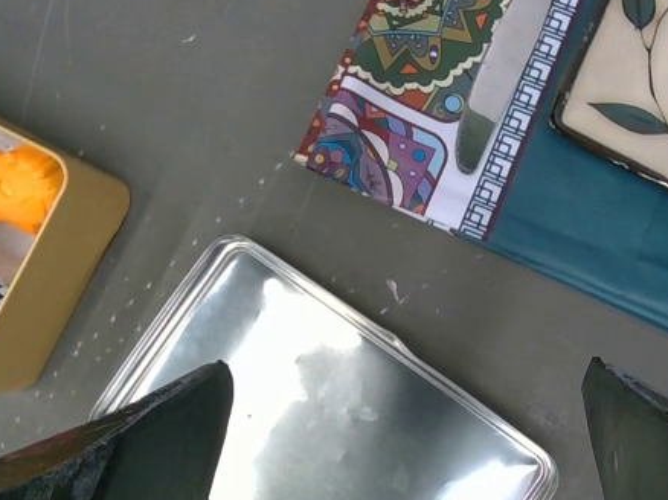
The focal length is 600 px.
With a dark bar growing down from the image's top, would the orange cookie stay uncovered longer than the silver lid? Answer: no
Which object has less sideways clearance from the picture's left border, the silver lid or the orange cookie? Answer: the orange cookie
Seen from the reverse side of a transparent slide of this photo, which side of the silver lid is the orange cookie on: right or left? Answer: right
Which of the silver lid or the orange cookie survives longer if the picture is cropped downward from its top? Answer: the silver lid
